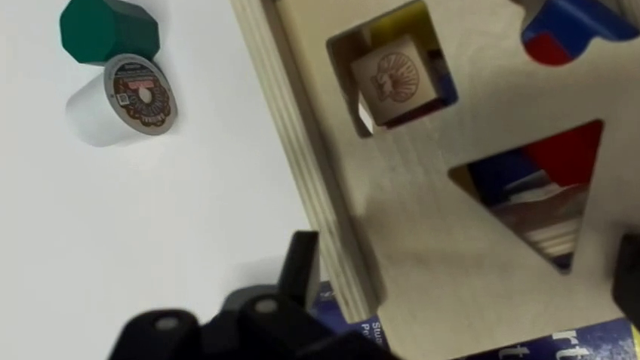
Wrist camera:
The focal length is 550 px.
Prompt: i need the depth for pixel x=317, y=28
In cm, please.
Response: 17.9 cm

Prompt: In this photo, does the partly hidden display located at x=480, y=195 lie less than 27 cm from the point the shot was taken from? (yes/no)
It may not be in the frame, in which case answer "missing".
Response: missing

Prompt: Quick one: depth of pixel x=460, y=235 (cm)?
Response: 17.3 cm

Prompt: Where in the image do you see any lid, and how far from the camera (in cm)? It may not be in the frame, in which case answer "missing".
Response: x=402, y=224, 17.8 cm

